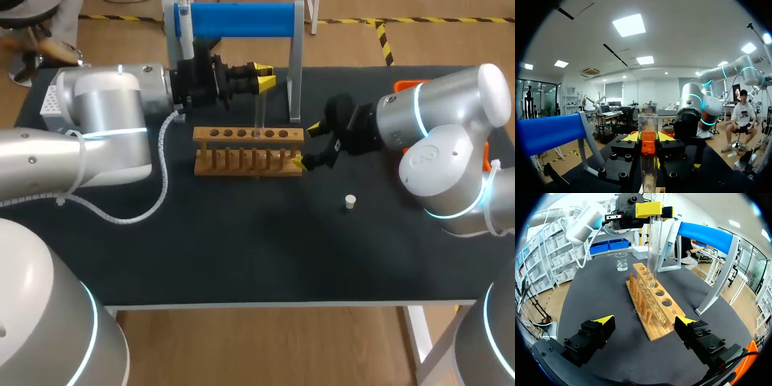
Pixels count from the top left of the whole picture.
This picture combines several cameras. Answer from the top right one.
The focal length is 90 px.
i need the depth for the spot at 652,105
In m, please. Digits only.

4.01

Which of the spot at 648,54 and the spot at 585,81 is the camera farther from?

spot at 585,81

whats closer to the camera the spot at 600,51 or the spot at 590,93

spot at 600,51

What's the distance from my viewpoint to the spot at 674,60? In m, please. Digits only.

2.98

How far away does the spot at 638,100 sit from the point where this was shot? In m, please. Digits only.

5.31

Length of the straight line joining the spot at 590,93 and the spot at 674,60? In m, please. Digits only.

5.02

